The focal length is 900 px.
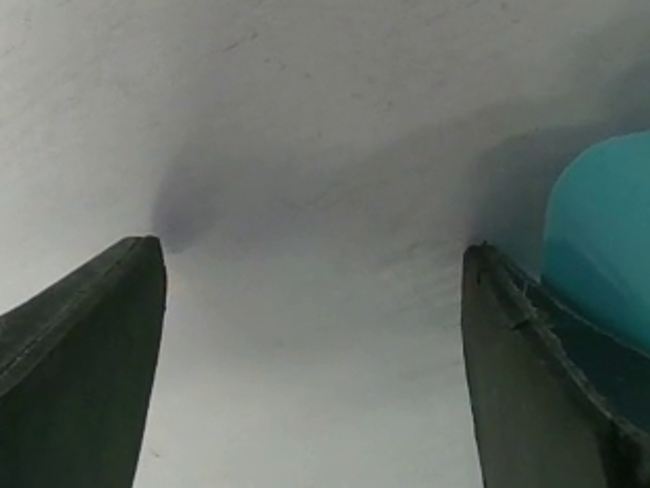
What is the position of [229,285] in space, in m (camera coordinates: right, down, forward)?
(-0.017, 0.007, 0.163)

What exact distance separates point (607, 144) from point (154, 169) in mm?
72

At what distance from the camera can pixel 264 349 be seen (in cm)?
17.2

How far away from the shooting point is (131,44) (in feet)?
0.44

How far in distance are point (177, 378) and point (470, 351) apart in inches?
2.68

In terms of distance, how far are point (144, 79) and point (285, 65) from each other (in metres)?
0.02

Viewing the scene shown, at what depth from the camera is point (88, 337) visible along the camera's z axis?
108mm

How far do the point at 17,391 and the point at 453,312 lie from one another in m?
0.09

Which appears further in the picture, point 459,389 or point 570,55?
point 459,389

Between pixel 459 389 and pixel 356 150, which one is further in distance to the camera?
pixel 459 389

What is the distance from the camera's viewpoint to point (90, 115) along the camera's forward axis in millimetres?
143

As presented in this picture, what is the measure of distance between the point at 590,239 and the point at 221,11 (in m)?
0.06

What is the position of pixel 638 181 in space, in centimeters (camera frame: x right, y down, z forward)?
(4.1, -0.8, 11.5)

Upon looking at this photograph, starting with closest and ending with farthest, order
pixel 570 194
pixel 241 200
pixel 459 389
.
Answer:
pixel 570 194 → pixel 241 200 → pixel 459 389

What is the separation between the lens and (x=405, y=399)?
0.18m

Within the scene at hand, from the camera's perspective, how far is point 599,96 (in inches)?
5.10

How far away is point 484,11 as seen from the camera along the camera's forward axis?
0.12 m

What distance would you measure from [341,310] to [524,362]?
68mm

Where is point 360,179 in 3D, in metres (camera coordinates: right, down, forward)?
(0.006, -0.011, 0.145)

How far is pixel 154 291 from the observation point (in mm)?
143

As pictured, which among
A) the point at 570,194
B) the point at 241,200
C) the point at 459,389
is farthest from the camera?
the point at 459,389

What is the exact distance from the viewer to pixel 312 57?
13.2 cm
